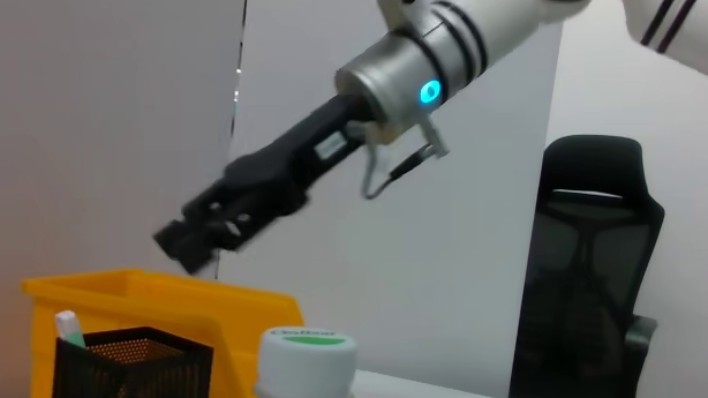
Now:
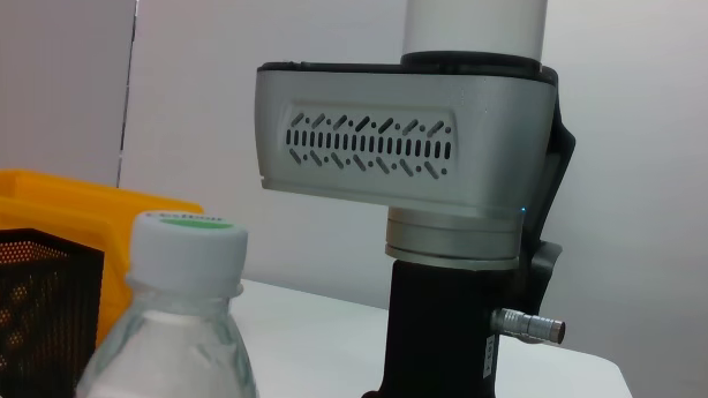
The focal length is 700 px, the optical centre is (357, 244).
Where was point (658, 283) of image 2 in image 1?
out of view
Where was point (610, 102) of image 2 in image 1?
[699, 171]
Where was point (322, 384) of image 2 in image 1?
out of view
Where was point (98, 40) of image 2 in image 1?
[201, 147]
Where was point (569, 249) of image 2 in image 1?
[666, 324]
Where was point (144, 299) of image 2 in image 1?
out of view
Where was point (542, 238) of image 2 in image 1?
[635, 312]
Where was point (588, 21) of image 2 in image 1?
[670, 93]
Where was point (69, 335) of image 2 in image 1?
out of view
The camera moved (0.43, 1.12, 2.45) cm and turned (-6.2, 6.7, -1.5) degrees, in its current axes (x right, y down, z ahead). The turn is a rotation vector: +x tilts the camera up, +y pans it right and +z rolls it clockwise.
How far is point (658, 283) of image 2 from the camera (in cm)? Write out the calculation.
Same point in image 1: out of view, so can't triangulate
Depth by eye ≈ 245.2 cm
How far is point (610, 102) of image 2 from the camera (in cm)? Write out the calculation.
Same point in image 1: (699, 171)
Lens distortion: small
Without the rotation = (699, 171) rotated by (6.2, -6.7, 1.5) degrees = (610, 106)
Shift in y = 106 - 102 = 4 px, too small to triangulate
Depth by eye ≈ 234.4 cm
